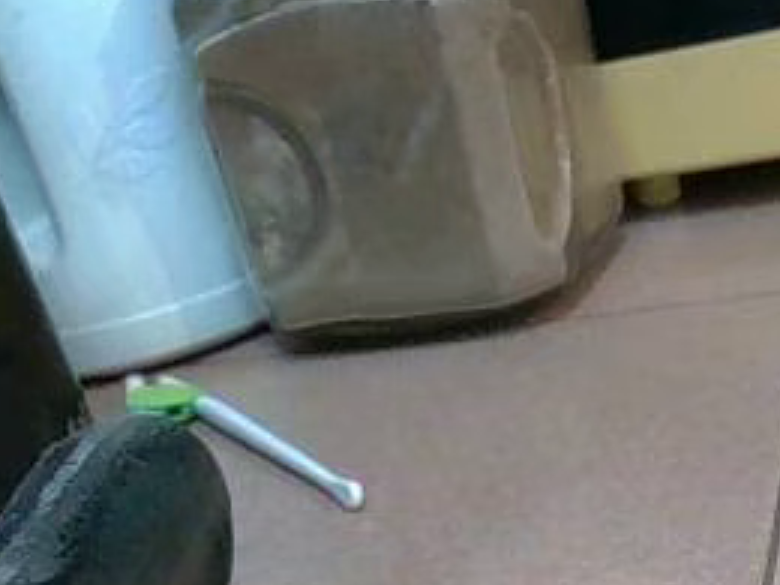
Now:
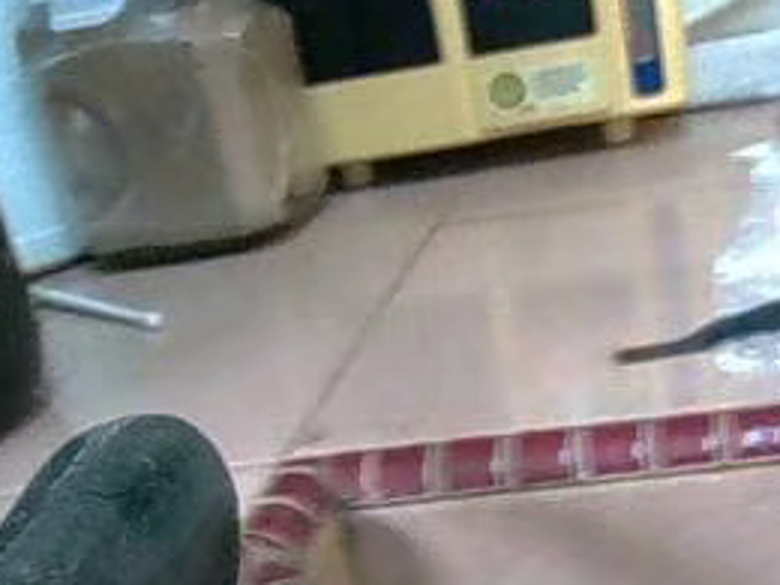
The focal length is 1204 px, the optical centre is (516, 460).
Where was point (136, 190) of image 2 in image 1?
[338, 237]
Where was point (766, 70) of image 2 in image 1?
out of view
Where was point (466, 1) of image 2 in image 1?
out of view
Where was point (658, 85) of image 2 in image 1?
out of view
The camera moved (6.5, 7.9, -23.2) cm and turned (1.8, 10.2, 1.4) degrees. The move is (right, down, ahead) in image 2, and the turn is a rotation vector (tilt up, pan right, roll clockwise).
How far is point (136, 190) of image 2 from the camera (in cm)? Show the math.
Match in image 1: (338, 237)
Lens distortion: small
Corrected for the turn = (338, 237) rotated by (-1.8, -10.2, -1.4) degrees = (107, 274)
Disparity in y = 274 − 190 = 84 px
Pixels from centre = 274 − 460 = -186 px
Depth = (focal length × move down − pixels from centre × move ahead) / disparity = (1204 × 7.9 − (-186) × (-23.2)) / 84 = (9511.6 − 4315.2) / 84 = 5196.4 / 84 = 61.9 cm
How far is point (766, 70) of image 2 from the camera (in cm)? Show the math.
Match in image 1: out of view, so can't triangulate
Depth ≈ 81.4 cm
